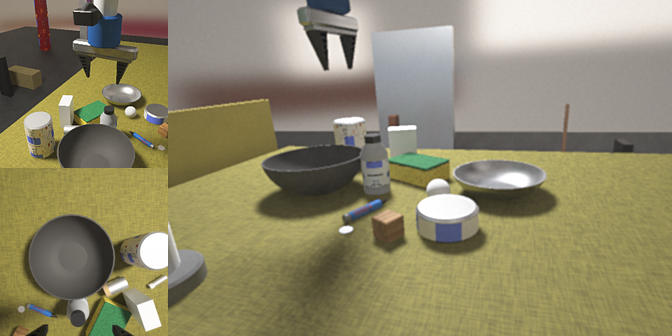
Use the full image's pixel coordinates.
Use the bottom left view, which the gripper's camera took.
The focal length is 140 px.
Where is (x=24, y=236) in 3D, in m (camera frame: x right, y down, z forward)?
(-0.157, -0.039, 0.352)

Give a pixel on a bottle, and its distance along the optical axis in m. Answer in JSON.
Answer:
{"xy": [78, 311], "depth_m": 0.259}

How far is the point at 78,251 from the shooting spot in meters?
0.36

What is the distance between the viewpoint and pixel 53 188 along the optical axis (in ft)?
1.16

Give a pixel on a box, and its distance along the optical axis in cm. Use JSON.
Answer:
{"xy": [142, 309], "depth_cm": 27.7}

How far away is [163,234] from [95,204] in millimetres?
180

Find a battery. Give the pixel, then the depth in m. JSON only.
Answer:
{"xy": [115, 286], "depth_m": 0.334}

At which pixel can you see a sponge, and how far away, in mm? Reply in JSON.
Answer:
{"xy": [104, 322], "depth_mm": 326}

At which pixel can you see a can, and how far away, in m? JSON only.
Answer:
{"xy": [149, 250], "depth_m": 0.257}

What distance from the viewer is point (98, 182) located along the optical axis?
36.1cm

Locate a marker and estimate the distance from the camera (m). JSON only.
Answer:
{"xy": [40, 310], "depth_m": 0.344}

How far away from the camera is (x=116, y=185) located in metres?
0.36

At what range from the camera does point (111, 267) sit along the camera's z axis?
0.30 meters

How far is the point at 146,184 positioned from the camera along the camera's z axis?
0.37m

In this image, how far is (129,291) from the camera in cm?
35.3

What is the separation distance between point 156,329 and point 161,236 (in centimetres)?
27.9

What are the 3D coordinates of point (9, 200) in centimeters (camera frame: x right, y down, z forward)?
(-19.3, -13.2, 34.9)

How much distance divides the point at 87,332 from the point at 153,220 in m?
0.34

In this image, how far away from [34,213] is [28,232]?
5.1 centimetres

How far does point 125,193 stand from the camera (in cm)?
36.5
